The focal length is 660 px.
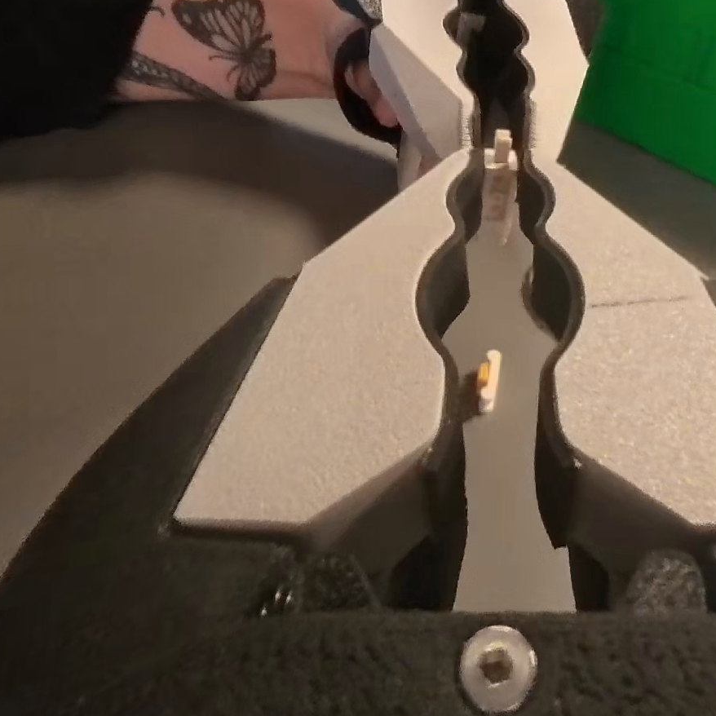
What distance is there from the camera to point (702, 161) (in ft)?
0.972

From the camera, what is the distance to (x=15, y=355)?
251 mm

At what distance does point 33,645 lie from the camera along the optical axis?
0.069 meters

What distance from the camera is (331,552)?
0.235ft

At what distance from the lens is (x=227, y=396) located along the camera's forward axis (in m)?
0.086

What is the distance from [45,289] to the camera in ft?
0.885

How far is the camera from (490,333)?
247mm
